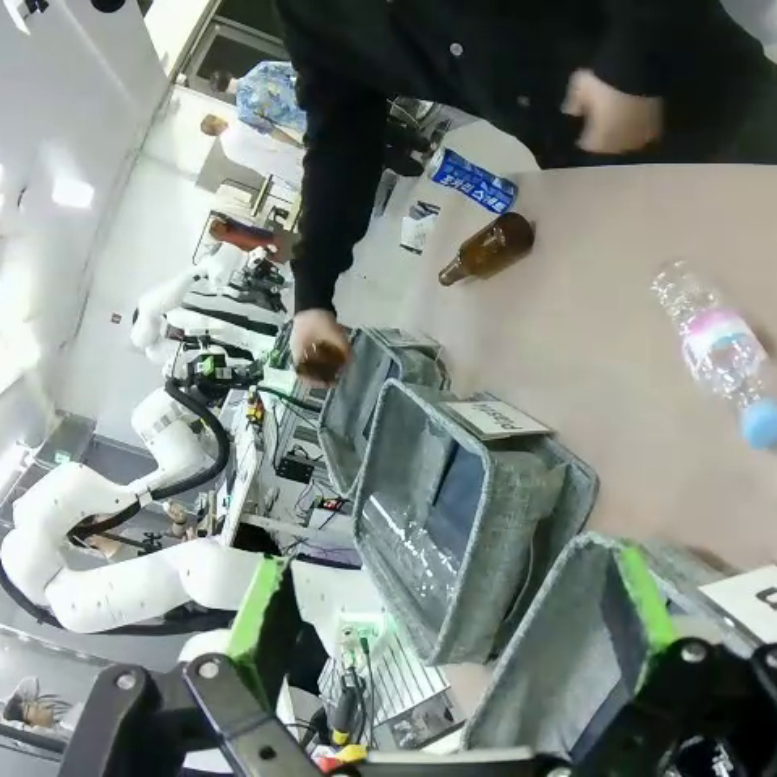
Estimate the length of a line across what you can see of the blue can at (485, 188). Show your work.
Real span ~ 12.1 cm
Opposite edges: (438, 164), (513, 203)
Span in pixels = sqrt((513 - 438)**2 + (203 - 164)**2) = 85 px
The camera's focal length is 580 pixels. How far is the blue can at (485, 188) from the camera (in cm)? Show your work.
Depth = focal length * real span / span in pixels = 580 * 12.1 / 85 = 82.6 cm
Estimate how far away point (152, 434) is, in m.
1.143
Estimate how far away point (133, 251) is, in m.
5.200
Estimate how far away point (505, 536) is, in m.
0.470
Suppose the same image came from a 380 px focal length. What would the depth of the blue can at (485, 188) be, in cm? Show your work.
Depth = focal length * real span / span in pixels = 380 * 12.1 / 85 = 54.1 cm
